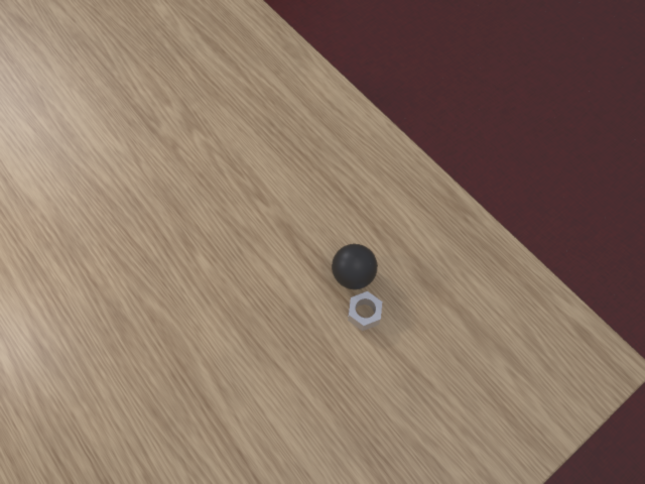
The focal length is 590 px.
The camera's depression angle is 63°.
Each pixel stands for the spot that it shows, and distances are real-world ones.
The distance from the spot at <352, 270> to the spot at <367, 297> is 4.3 centimetres.
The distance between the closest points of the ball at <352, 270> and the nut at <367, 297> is 0.6 centimetres.
